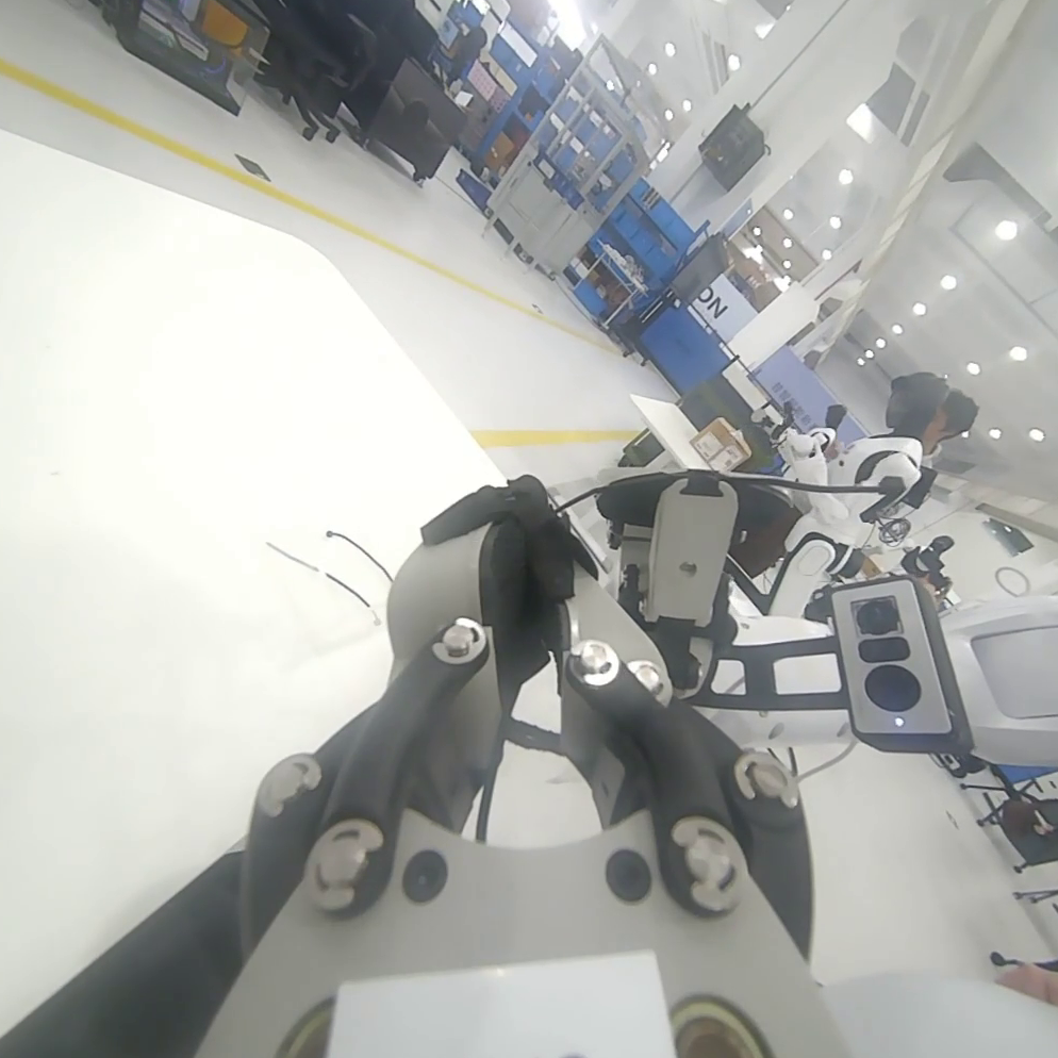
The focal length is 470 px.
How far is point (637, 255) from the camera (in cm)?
529.9
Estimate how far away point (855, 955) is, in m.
1.769
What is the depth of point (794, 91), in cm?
470.1
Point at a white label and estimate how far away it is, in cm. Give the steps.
Position in the image: (494, 1030)
Endpoints: (328, 1027), (670, 1027)
Apparent size = 670 − 328 = 342 px
Real size ≈ 3.5 cm
Depth = focal length × real size ÷ apparent size = 470 × 3.5 ÷ 342 = 4.8 cm
